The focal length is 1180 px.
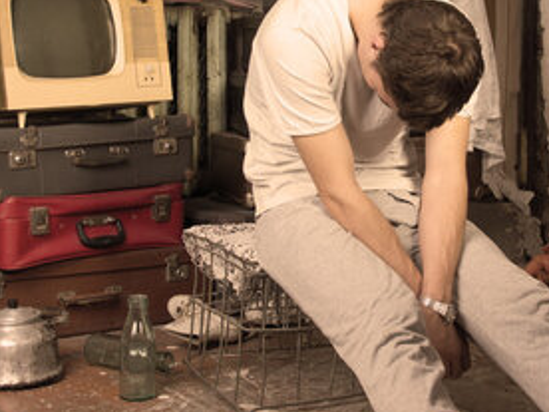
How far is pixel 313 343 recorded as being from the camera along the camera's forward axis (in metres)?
3.28

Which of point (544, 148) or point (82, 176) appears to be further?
point (544, 148)

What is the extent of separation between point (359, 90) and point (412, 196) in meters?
0.25

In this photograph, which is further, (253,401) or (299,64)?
(253,401)

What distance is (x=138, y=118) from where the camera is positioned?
3518 millimetres

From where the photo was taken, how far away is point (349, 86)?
230cm

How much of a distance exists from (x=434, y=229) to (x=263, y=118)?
18.8 inches

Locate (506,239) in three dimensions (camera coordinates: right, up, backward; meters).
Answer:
(0.87, -0.13, -4.39)

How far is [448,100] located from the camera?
1921 mm

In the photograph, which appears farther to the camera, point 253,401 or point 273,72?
point 253,401

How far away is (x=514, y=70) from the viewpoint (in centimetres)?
458

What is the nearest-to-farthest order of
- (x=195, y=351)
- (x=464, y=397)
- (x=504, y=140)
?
1. (x=464, y=397)
2. (x=195, y=351)
3. (x=504, y=140)

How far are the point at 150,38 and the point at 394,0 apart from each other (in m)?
1.53

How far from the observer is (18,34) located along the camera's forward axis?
328 cm

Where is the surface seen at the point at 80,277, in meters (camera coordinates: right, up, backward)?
(-0.53, -0.20, -3.36)

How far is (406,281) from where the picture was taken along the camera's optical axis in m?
2.13

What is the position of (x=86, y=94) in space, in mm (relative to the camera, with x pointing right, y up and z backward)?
(-521, 312, -3345)

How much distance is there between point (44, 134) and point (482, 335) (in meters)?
1.63

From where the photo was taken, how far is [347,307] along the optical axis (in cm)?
202

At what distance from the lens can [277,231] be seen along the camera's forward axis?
2.25 metres

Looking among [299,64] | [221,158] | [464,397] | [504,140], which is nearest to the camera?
[299,64]

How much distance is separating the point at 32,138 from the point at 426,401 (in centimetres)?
172

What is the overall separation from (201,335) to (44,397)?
411 millimetres
